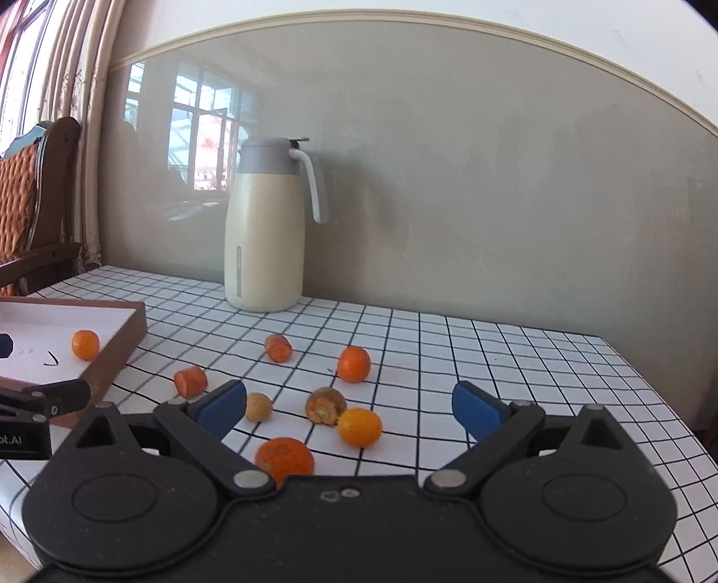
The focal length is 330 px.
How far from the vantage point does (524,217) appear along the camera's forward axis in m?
0.533

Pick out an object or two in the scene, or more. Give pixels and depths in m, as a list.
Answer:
- yellow-orange fruit [360,427]: 0.259 m

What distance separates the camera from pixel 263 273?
49.8 cm

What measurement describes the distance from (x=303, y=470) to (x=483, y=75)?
64.5cm

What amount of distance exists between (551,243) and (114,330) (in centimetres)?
73.8

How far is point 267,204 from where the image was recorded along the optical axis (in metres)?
0.472

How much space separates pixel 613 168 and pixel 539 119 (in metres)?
0.181

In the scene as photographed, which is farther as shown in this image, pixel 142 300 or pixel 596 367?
pixel 142 300

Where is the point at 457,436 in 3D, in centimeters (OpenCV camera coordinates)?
(9.9, 12.2, 28.8)

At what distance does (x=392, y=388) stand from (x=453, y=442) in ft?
0.332

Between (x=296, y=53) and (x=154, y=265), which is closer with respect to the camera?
(x=296, y=53)

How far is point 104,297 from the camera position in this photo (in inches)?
19.95

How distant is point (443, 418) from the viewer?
31.4 cm

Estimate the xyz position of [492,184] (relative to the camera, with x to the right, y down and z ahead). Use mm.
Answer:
(247, -216, 526)

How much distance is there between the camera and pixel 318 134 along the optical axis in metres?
0.554

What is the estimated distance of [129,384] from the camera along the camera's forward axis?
0.982 feet

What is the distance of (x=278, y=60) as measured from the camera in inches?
20.31

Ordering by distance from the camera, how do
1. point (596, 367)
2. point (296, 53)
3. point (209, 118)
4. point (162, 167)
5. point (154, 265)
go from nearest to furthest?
point (596, 367) → point (296, 53) → point (209, 118) → point (162, 167) → point (154, 265)
